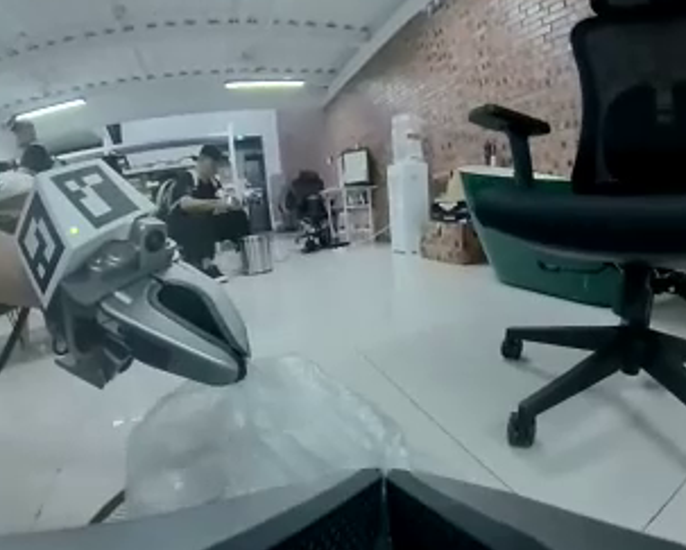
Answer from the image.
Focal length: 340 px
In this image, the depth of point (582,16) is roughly 1.5 meters.
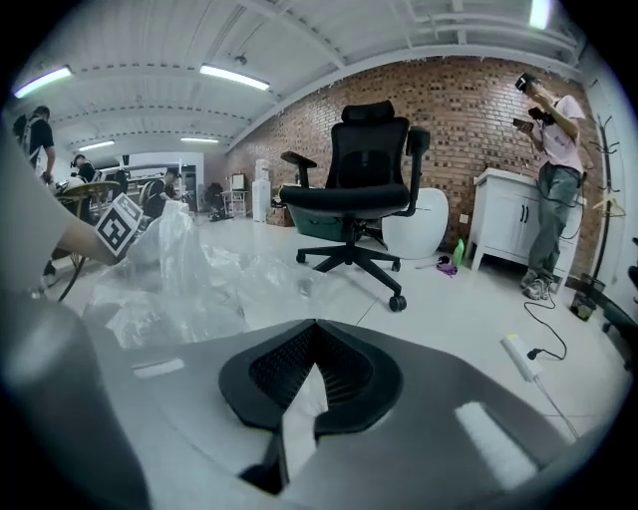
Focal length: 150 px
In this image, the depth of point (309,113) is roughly 2.1 meters.
